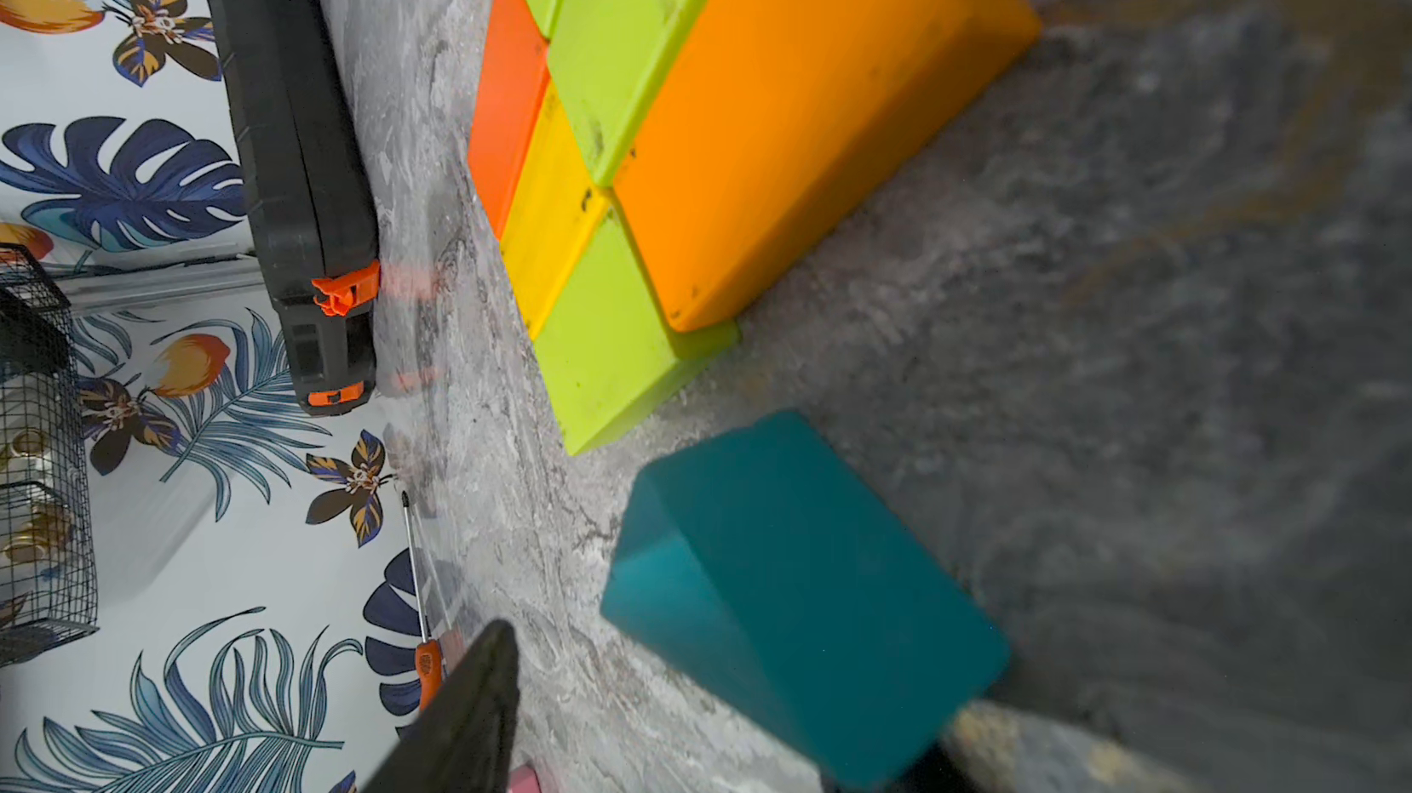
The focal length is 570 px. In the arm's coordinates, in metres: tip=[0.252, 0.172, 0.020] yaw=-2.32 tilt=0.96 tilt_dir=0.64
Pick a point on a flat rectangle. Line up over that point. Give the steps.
Flat rectangle: pixel (720, 91)
Going straight down, the gripper lands at: (761, 598)
Offset right in the image ≈ 0.002 m
Offset up in the image ≈ 0.082 m
Image right, in the arm's axes = (cos(yaw), sin(yaw)) = (cos(-2.32), sin(-2.32)) = (-0.681, -0.732)
Image up, in the arm's axes = (-sin(yaw), cos(yaw)) = (0.732, -0.681)
Move = offset right × image right + offset up × image up = 0.002 × (-0.681, -0.732) + 0.082 × (0.732, -0.681) = (0.059, -0.057) m
Goal = tip + move = (0.252, 0.172) + (0.059, -0.057) = (0.311, 0.115) m
Length of the move = √(0.059² + (-0.057)²) = 0.082 m
Already lined up (within 0.02 m)? 0.082 ≥ 0.02, so no
